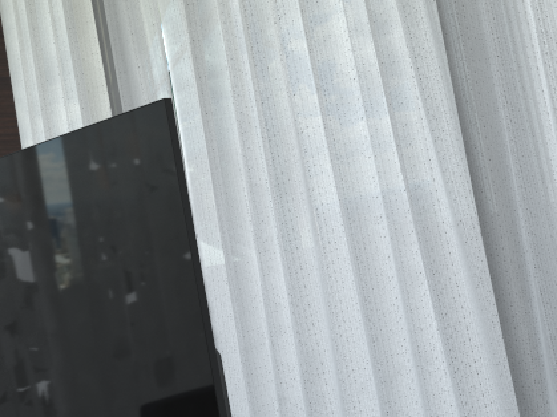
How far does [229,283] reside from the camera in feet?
12.4

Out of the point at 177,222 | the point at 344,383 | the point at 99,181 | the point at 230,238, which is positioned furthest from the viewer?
the point at 230,238

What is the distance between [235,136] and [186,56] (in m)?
0.33

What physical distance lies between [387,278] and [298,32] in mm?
793

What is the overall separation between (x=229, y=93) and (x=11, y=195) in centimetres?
158

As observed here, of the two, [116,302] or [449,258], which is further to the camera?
[449,258]

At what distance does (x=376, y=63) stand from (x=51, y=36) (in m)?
1.55

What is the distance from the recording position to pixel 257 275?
3.80m

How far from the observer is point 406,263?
3.37 meters

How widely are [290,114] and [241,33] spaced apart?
0.33m

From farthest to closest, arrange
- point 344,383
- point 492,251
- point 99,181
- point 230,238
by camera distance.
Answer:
point 230,238
point 344,383
point 492,251
point 99,181

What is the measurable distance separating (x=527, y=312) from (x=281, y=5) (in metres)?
1.18

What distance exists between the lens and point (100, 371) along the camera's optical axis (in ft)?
7.12

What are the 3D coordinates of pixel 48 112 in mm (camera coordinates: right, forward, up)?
(-871, 4383, 365)

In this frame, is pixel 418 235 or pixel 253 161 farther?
pixel 253 161

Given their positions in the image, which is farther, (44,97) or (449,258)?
(44,97)

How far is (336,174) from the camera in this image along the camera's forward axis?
3.45 meters

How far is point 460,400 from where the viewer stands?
3245mm

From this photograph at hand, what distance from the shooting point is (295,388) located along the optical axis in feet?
12.2

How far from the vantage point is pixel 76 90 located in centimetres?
435

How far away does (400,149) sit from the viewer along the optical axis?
329cm

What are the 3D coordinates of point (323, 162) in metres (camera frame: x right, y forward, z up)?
(0.13, 3.58, 0.14)

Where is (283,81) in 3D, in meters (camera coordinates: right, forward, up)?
(0.01, 3.65, 0.39)
